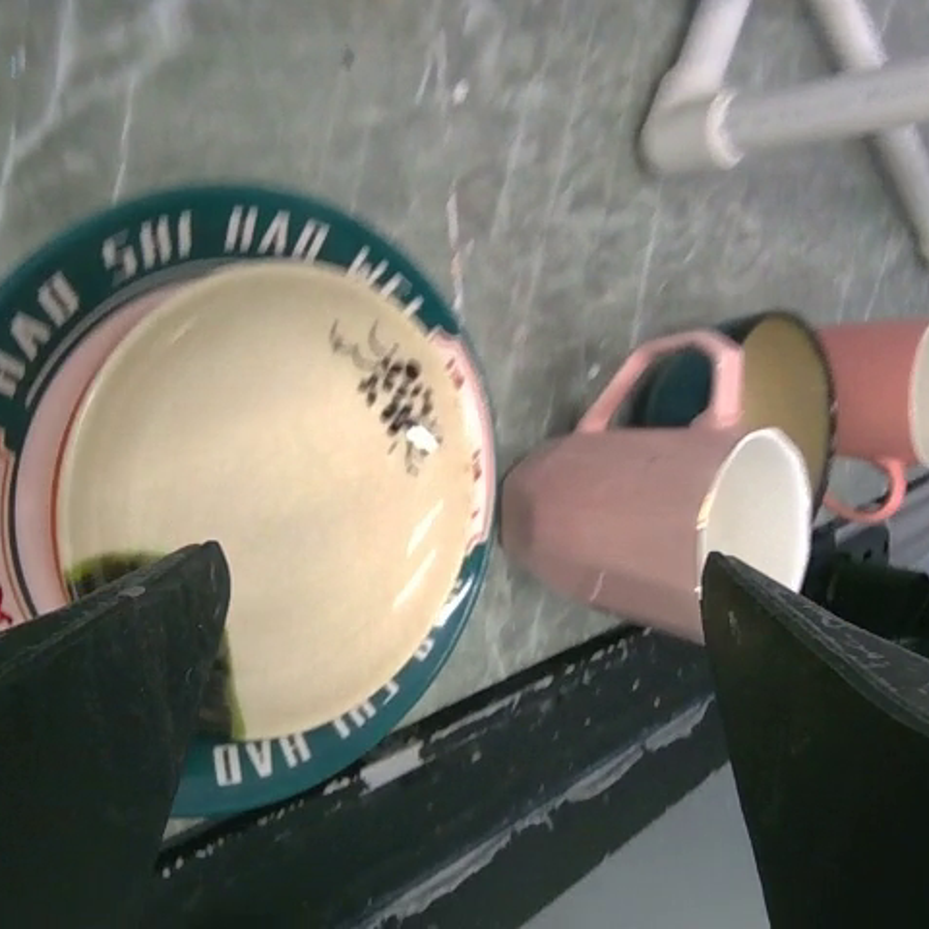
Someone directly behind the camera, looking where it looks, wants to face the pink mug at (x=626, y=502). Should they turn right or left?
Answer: right
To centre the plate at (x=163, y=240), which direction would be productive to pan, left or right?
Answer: left
